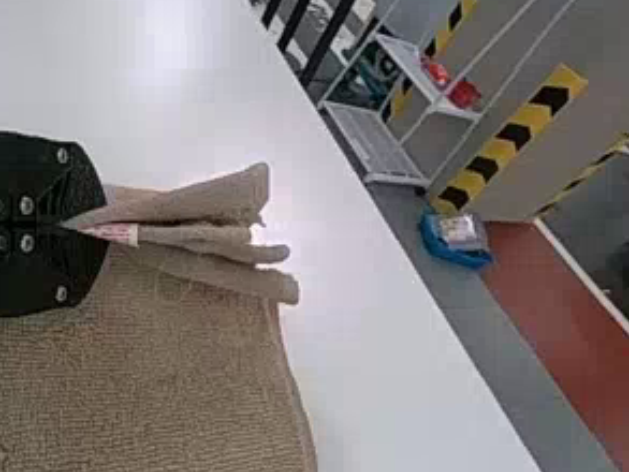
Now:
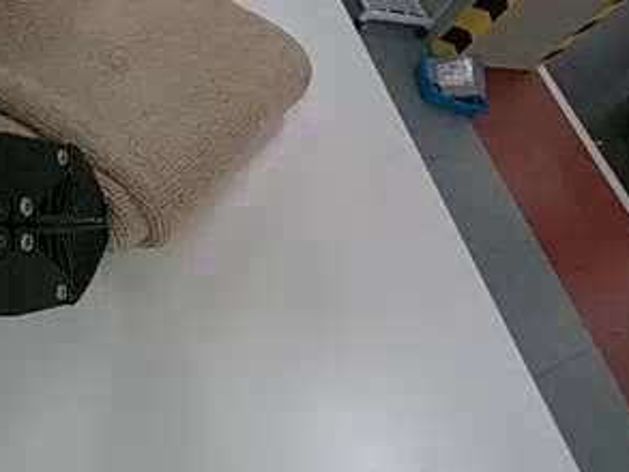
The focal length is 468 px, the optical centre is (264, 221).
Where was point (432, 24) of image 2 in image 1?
[430, 185]
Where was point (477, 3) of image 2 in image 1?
[469, 166]
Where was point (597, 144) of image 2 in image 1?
[605, 293]
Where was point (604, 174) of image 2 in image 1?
[620, 324]
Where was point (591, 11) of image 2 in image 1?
[575, 172]
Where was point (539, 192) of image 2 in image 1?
[558, 344]
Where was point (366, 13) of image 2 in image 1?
[369, 176]
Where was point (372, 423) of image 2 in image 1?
out of view
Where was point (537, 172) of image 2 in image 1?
[552, 323]
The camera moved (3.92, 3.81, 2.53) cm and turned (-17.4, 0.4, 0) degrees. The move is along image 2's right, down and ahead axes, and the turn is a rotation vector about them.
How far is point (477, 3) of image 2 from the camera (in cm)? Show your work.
Same point in image 1: (469, 166)
Lens distortion: small
With the camera's turn undone = (469, 166) rotated by (17.4, -0.4, 0) degrees = (483, 12)
Shift in y = 12 − 3 = 9 px, too small to triangulate
Estimated depth ≈ 192.0 cm
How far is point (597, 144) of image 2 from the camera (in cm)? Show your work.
Same point in image 1: (605, 293)
Lens distortion: small
With the camera's turn undone = (605, 293) rotated by (17.4, -0.4, 0) degrees = (600, 150)
Shift in y = 150 − 144 = 6 px, too small to triangulate
Estimated depth ≈ 249.8 cm
